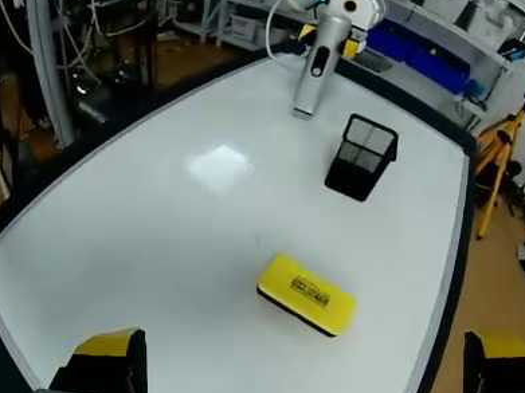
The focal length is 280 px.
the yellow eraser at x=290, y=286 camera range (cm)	30.2
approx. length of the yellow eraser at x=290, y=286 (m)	0.108
